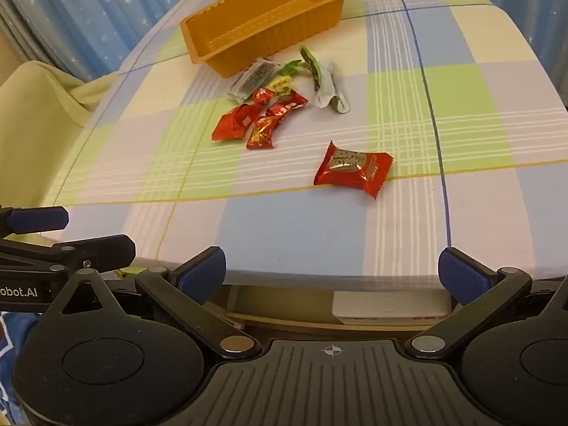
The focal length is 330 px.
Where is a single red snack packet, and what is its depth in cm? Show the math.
Pixel: (352, 168)
Edges: (321, 162), (387, 177)
Size in the image = √((387 - 321)² + (177 - 162)²) = 68 px
Physical size ≈ 6.3 cm
Depth = focal length × physical size / size in the image = 330 × 6.3 / 68 = 30.6 cm
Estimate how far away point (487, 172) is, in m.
0.291
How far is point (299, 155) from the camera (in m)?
0.355
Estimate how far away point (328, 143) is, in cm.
35.6
